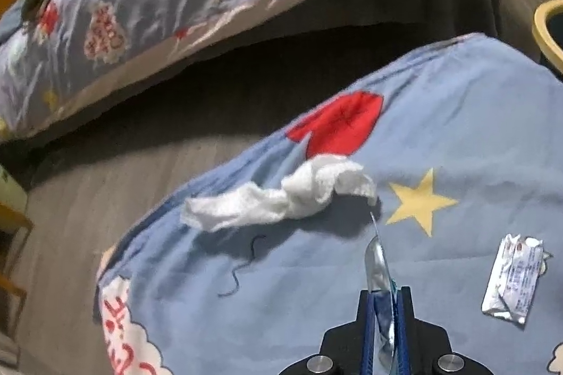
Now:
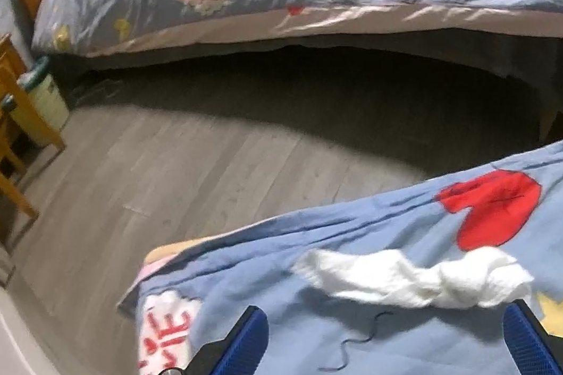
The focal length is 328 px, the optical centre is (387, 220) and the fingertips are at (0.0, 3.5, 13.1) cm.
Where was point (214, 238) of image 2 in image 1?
[136, 224]
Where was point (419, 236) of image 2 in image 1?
[275, 169]
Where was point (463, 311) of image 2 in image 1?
[317, 216]
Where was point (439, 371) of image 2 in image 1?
[307, 273]
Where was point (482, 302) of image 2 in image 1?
[319, 199]
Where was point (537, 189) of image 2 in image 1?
[379, 100]
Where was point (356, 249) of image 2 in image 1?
[225, 193]
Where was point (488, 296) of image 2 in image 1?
[321, 192]
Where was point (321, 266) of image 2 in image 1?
[194, 210]
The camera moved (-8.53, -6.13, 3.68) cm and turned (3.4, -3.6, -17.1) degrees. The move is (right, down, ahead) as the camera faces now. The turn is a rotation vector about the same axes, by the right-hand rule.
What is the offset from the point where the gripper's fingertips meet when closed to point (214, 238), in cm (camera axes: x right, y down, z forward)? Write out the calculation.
Same point in image 1: (136, 224)
Lens distortion: too large to triangulate
Estimated depth ≈ 21.9 cm
Right of the camera ≈ -12.8 cm
Down from the camera ≈ 1.3 cm
From the fingertips = (right, down, depth) − fingertips = (-12.8, 1.3, 21.9) − (0.0, 3.5, 13.1) = (-12.8, -2.2, 8.8) cm
Between the fingers? no
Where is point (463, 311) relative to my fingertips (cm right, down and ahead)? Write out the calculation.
Same point in image 1: (317, 216)
Lens distortion: small
Corrected for the turn = (317, 216) rotated by (-3.4, 3.6, 17.1) degrees = (339, 218)
Shift in x = 339 − 463 = -124 px
Pixels from centre = 339 − 387 = -48 px
Depth = (focal length × move right − pixels from centre × move ahead) ÷ shift = (328 × (-8.53) − (-48) × 3.68) ÷ (-124) = (-2797.84 − (-176.64)) ÷ (-124) = -2621.2 ÷ (-124) = 21.1 cm
Right of the camera ≈ 5.1 cm
Down from the camera ≈ 6.2 cm
From the fingertips = (right, down, depth) − fingertips = (5.1, 6.2, 21.1) − (0.0, 3.5, 13.1) = (5.1, 2.7, 8.0) cm
Between the fingers? no
